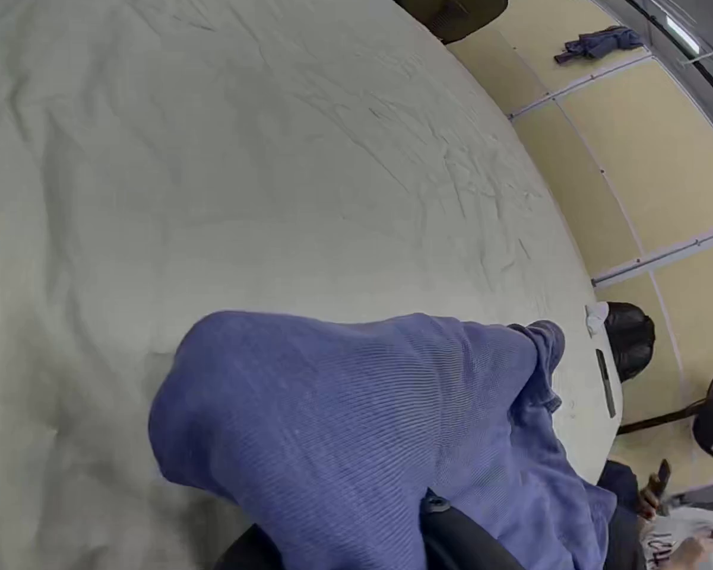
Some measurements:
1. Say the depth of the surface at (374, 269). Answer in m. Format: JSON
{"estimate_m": 0.170}
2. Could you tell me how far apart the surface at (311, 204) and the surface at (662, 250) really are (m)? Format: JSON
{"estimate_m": 1.567}
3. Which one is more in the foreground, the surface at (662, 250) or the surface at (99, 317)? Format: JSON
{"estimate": "surface at (99, 317)"}
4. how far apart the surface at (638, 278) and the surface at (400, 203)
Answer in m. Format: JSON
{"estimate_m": 1.447}
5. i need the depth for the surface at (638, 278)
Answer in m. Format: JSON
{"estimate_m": 1.097}
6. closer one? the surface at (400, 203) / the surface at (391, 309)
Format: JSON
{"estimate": "surface at (391, 309)"}
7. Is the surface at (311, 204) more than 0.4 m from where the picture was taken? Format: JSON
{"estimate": false}
